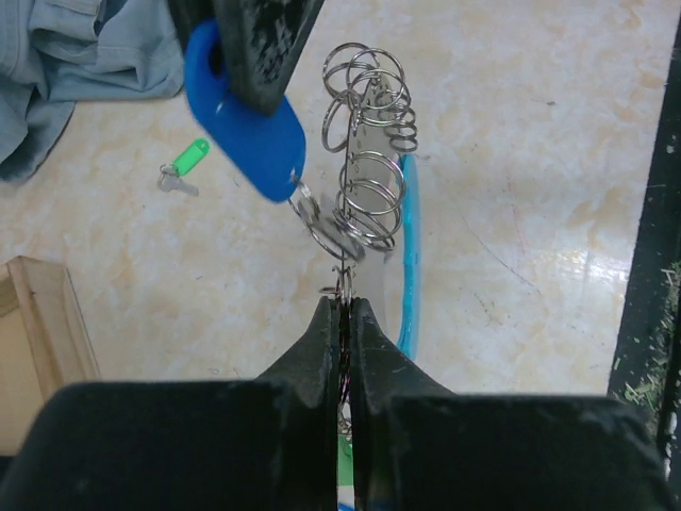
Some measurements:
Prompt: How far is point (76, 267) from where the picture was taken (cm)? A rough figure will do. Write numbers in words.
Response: Forty-four centimetres.

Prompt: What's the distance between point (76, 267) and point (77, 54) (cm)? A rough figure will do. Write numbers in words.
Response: Twenty-five centimetres.

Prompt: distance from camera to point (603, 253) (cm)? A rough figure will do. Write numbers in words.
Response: Thirty-three centimetres.

